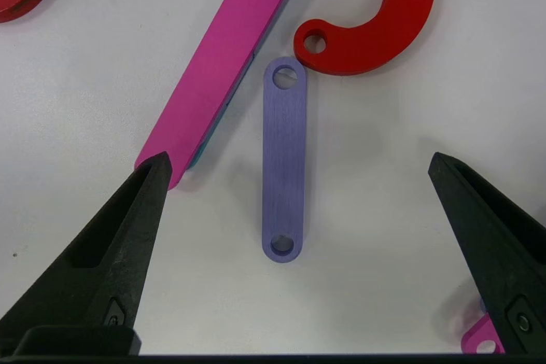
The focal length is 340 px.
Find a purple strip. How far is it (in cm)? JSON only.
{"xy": [282, 162], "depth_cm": 14.6}
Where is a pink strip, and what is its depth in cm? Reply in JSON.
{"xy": [216, 79], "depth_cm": 13.7}
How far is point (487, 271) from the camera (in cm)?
9.0
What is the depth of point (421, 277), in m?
0.15
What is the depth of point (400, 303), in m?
0.15
